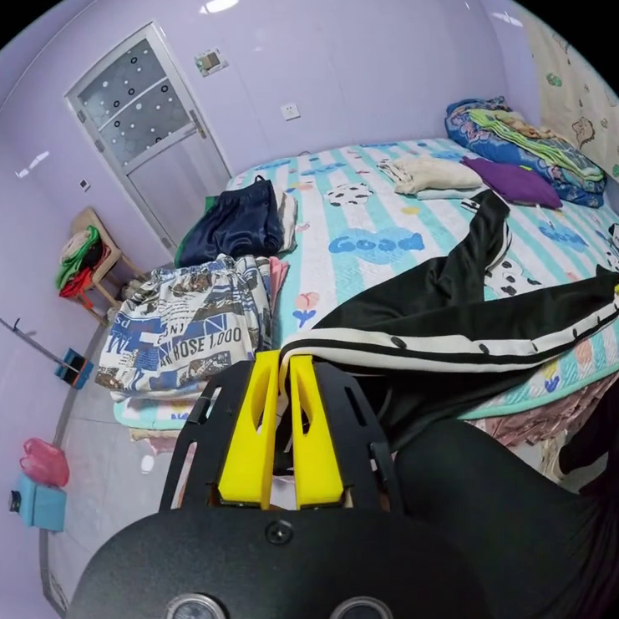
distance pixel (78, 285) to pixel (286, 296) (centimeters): 241.3
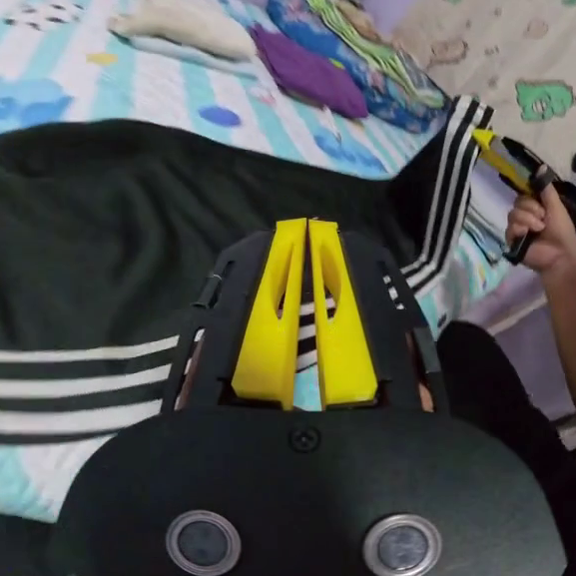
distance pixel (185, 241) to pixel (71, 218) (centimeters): 12.8
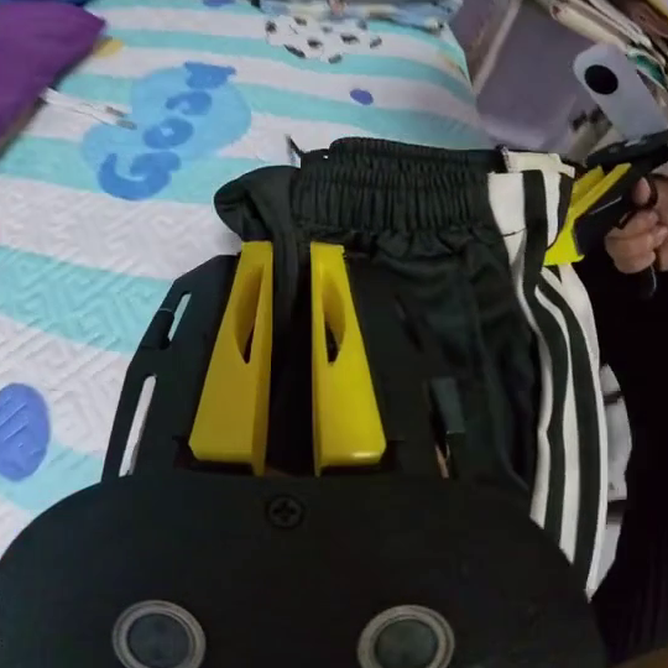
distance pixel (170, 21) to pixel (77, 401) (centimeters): 64.9
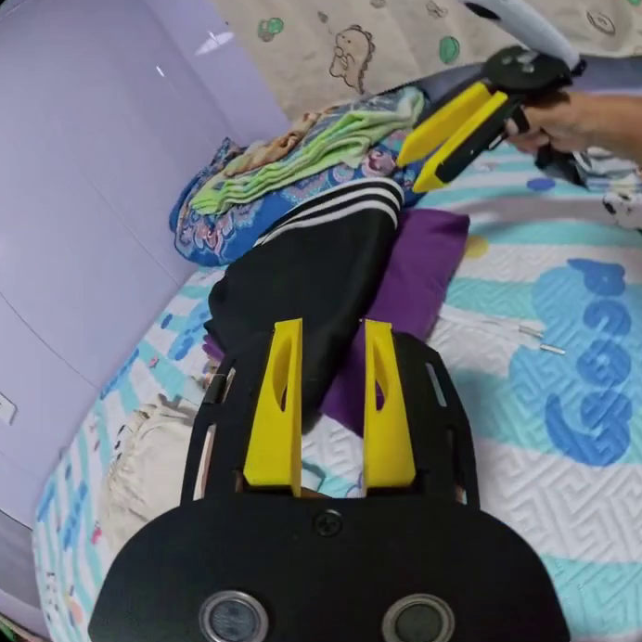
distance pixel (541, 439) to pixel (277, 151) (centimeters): 91.1
